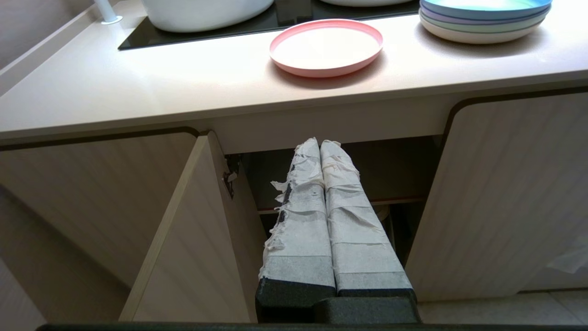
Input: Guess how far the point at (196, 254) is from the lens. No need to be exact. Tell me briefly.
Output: 0.41 m.
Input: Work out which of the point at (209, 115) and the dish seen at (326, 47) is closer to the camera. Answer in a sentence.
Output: I'd say the point at (209, 115).
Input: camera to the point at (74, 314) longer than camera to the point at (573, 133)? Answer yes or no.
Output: yes
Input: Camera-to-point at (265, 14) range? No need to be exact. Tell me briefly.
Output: Roughly 0.72 m from the viewpoint.
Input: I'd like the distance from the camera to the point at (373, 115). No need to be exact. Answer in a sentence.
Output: The depth is 0.46 m.
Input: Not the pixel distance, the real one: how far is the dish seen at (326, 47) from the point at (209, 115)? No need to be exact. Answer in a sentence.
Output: I get 0.26 m.
